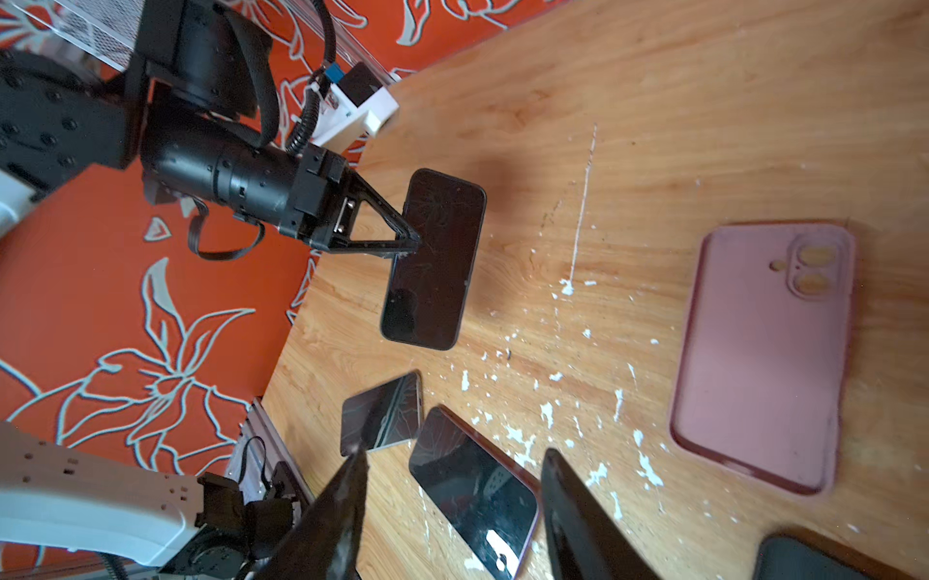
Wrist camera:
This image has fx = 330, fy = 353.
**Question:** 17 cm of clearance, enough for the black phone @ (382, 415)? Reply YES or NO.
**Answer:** YES

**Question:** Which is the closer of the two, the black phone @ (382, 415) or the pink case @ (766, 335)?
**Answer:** the pink case

